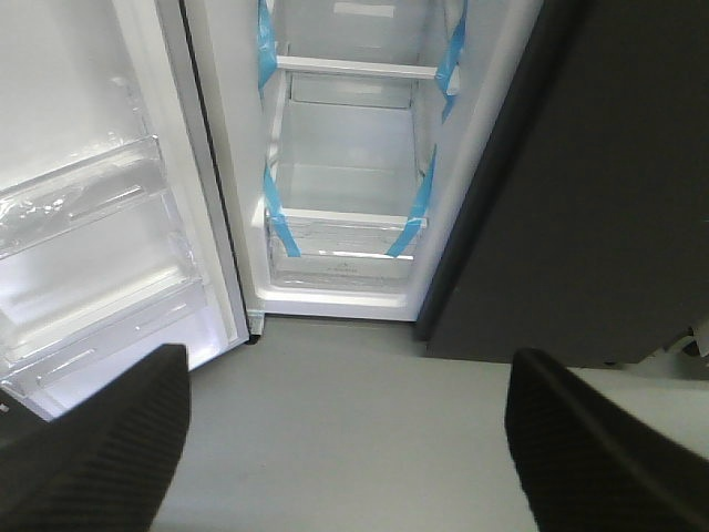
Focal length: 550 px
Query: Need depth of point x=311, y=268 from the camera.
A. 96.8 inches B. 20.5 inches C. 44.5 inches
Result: C
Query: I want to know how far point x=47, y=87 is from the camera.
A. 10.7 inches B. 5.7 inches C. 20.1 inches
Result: C
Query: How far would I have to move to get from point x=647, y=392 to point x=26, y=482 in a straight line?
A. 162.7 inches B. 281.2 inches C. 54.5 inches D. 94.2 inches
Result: C
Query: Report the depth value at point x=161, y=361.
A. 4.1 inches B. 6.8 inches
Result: A
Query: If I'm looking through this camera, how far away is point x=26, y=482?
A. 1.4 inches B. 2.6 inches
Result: B
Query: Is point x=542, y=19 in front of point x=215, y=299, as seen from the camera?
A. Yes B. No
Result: A
